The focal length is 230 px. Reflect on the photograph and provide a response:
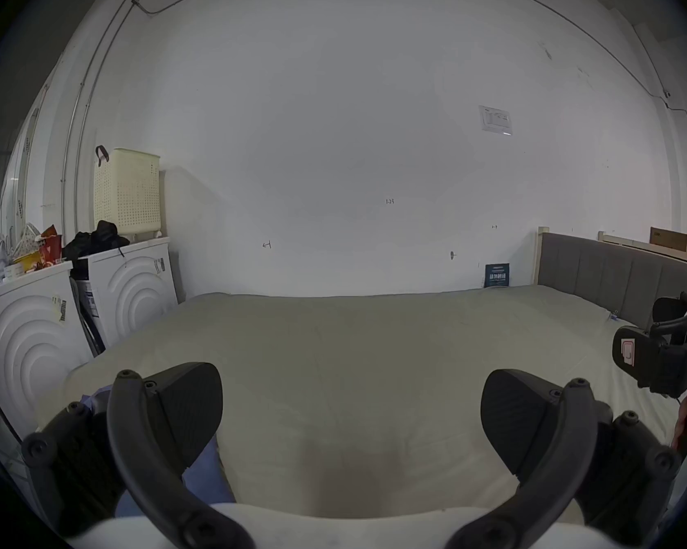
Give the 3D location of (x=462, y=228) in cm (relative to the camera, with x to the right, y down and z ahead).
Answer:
(63.3, -24.0, 111.0)

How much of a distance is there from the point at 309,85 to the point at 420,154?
27.56 inches

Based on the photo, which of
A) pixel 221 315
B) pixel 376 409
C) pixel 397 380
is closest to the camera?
pixel 376 409

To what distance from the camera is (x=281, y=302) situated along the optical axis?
1.096m

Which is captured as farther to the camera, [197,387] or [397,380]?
[397,380]

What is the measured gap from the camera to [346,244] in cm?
115.3

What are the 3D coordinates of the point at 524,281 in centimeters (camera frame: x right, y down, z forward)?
(112.3, 6.2, 115.7)

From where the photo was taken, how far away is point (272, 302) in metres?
1.099

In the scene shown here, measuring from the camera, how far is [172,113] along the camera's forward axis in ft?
3.207

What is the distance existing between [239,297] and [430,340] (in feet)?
3.164

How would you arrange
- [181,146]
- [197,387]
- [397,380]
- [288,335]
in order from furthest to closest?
[181,146], [288,335], [397,380], [197,387]

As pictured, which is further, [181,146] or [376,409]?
[181,146]

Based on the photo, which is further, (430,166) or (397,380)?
(430,166)

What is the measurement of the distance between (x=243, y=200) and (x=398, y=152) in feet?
2.744

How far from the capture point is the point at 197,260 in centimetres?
121.0

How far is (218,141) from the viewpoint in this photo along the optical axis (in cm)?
103.7

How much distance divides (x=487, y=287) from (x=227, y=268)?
4.755 feet

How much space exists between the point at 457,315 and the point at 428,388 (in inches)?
17.71

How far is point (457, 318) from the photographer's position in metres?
0.805

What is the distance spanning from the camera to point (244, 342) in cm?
70.4

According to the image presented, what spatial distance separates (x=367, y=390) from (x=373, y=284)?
2.439ft

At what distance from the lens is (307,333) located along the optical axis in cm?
78.0

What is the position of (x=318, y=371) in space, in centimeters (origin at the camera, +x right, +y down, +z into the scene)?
(-6.7, 25.4, 57.0)
